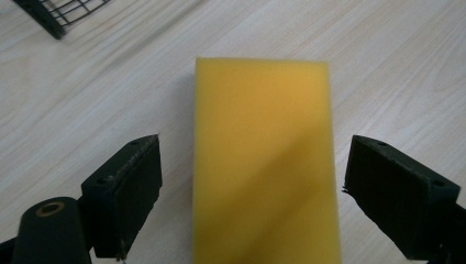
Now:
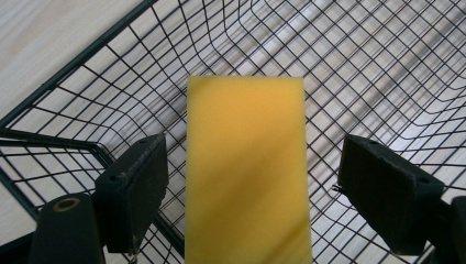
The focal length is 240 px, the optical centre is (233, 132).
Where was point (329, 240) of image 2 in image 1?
out of view
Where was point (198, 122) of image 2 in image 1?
moved
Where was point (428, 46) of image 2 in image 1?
out of view
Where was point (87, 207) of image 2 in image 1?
on the gripper
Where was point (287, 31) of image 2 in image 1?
out of view
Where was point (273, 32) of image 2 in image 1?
out of view
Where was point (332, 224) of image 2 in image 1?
out of view
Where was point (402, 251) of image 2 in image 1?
on the gripper
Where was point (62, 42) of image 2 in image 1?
out of view
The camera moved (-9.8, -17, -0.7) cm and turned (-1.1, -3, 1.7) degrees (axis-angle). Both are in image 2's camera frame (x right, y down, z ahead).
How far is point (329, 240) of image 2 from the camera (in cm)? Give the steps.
Match in image 1: out of view, so can't triangulate
Depth ≈ 16.3 cm
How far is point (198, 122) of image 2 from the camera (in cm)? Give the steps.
Match in image 1: it moved, so can't triangulate
Depth ≈ 13.3 cm
